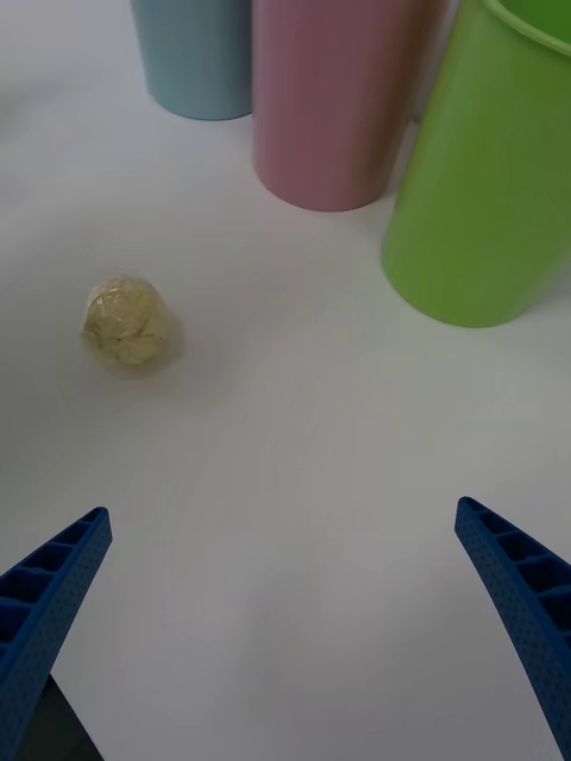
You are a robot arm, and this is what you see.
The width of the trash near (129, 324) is 6.1 centimetres.
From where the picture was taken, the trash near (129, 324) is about 32.9 centimetres away.
